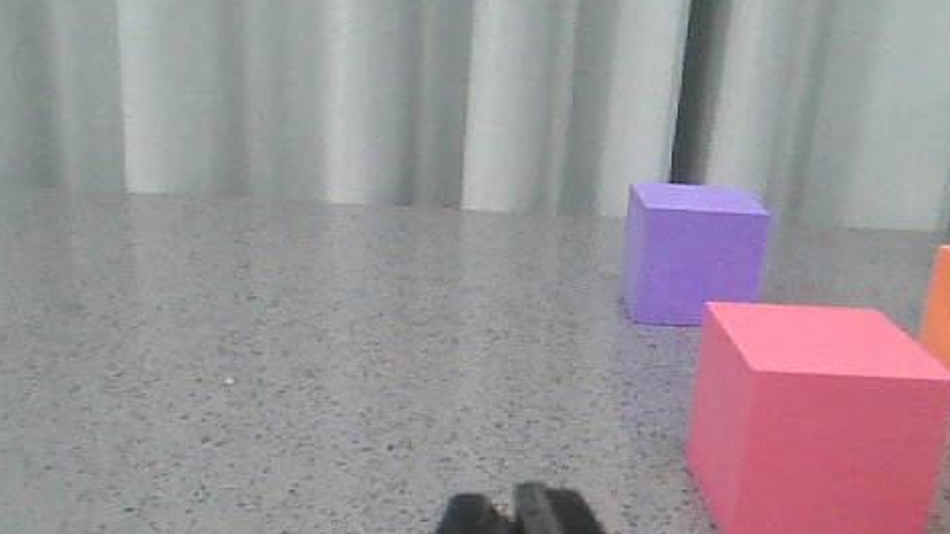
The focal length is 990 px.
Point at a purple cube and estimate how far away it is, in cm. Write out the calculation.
Location: (694, 236)
Edge pixels: (623, 251), (764, 258)
Span in pixels = √((764 - 623)² + (258 - 251)²) = 141 px
Real span ≈ 7.1 cm
Distance from the camera = focal length · real span / span in pixels = 990 · 7.1 / 141 = 49.9 cm
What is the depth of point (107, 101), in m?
0.697
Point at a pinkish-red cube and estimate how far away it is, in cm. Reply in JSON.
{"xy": [819, 406], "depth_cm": 28.8}
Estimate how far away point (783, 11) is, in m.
0.680
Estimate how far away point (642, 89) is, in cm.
68.8
